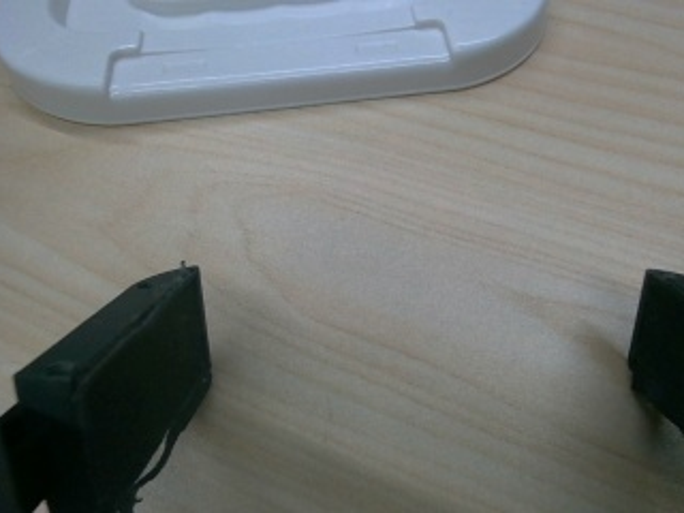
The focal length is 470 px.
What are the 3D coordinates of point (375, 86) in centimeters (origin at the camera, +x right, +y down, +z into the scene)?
(1.0, -4.8, 13.0)

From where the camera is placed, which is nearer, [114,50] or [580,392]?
[580,392]

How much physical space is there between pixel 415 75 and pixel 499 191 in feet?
0.134

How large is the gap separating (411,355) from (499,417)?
0.021 metres

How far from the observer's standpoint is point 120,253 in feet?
0.379

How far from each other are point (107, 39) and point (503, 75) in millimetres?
114

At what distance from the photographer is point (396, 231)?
11.3 cm

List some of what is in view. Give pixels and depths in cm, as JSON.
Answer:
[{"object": "white lid", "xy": [266, 54], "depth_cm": 13.1}]

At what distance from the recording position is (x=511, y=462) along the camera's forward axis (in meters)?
0.087

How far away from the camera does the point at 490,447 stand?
0.089 m

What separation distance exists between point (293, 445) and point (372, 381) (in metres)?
0.020

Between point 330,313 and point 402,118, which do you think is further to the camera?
point 402,118

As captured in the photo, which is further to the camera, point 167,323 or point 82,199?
point 82,199

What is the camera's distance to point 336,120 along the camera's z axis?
13.1cm

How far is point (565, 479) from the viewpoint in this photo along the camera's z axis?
0.085 metres

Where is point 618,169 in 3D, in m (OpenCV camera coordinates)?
(0.073, -0.023, 0.117)

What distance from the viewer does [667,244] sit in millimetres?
106

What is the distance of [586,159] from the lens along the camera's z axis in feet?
0.391
